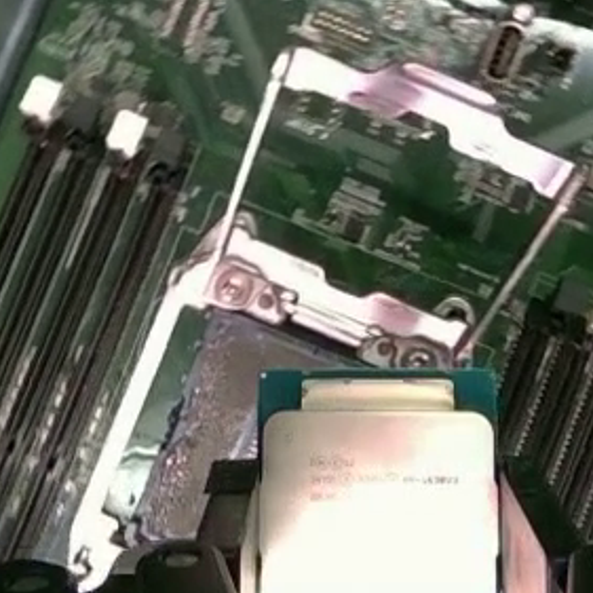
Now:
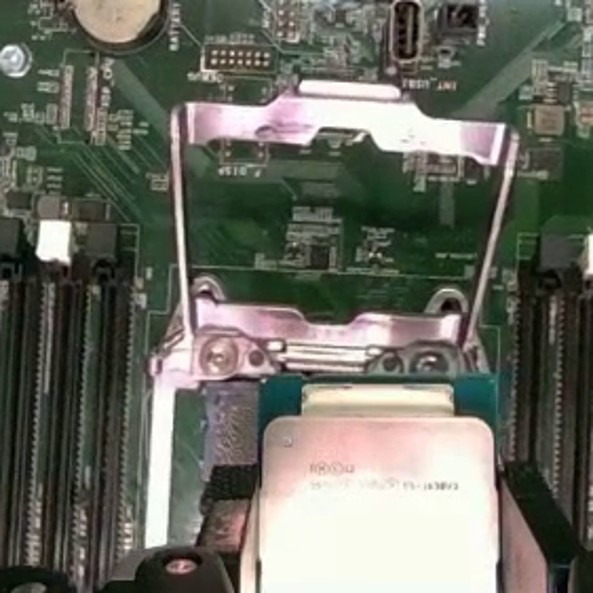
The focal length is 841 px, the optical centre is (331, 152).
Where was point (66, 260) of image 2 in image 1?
[130, 154]
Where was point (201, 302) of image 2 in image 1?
[236, 233]
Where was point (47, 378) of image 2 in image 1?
[73, 254]
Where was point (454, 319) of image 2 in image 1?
[460, 327]
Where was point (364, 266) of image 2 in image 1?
[390, 252]
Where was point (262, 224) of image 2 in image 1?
[312, 183]
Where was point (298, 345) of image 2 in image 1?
[309, 302]
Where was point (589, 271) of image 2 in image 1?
out of view
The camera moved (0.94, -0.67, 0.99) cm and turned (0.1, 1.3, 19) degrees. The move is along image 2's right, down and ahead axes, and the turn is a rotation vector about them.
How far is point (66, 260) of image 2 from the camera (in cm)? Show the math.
Same point in image 1: (130, 154)
Lens distortion: small
With the camera's turn undone = (130, 154) rotated by (-0.1, -1.3, -19) degrees = (122, 224)
Parallax in x = 122 - 66 = 56 px
Pixels from centre = 122 - 331 = -209 px
Depth = (focal length * move right - pixels from centre * move ahead) / parallax = (841 * 0.94 - (-209) * 0.99) / 56 = (790.54 - (-206.91)) / 56 = 997.45 / 56 = 17.8 cm
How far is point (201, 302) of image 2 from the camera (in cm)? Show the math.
Same point in image 1: (236, 233)
Lens distortion: small
With the camera's turn undone = (236, 233) rotated by (-0.1, -1.3, -19) degrees = (249, 264)
Parallax in x = 249 - 201 = 48 px
Pixels from centre = 249 - 331 = -82 px
Depth = (focal length * move right - pixels from centre * move ahead) / parallax = (841 * 0.94 - (-82) * 0.99) / 48 = (790.54 - (-81.18)) / 48 = 871.72 / 48 = 18.2 cm
